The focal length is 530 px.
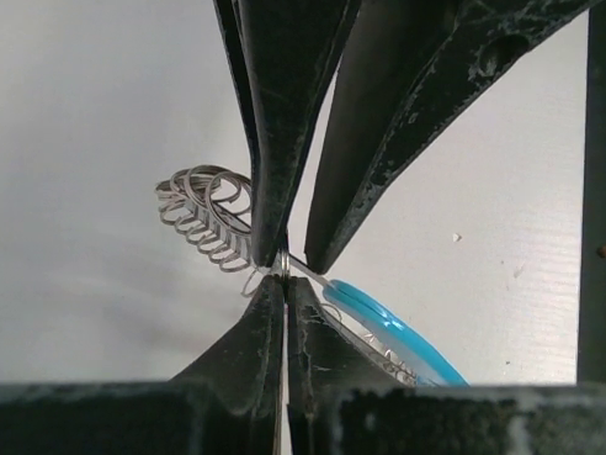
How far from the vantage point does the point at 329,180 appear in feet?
0.431

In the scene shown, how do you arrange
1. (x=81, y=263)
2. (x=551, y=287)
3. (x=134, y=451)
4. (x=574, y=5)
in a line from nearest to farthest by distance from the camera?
(x=134, y=451) < (x=574, y=5) < (x=551, y=287) < (x=81, y=263)

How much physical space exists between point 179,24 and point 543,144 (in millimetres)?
263

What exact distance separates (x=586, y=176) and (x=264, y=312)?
288 millimetres

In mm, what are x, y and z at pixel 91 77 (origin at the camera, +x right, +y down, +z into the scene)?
(-149, -106, 371)

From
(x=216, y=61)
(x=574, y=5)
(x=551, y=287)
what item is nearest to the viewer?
(x=574, y=5)

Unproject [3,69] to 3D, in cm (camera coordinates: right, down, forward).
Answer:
(-21.8, -11.5, 37.9)

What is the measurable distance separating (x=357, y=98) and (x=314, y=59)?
0.026 metres

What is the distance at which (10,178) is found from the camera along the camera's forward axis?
347 millimetres

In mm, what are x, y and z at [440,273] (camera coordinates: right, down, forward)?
(79, 26, 307)

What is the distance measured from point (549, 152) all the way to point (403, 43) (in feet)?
0.894

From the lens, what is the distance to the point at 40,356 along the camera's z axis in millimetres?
304

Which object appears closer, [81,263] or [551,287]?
[551,287]

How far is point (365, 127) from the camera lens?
109 mm

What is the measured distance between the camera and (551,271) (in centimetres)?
30.4

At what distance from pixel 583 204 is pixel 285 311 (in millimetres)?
271

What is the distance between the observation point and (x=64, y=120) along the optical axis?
1.182ft

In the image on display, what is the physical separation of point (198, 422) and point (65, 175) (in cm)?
34.7

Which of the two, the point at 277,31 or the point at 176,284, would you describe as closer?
the point at 277,31

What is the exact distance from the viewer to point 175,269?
0.318m

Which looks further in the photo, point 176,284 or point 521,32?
point 176,284

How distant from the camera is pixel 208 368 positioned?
85mm

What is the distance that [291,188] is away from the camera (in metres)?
0.120
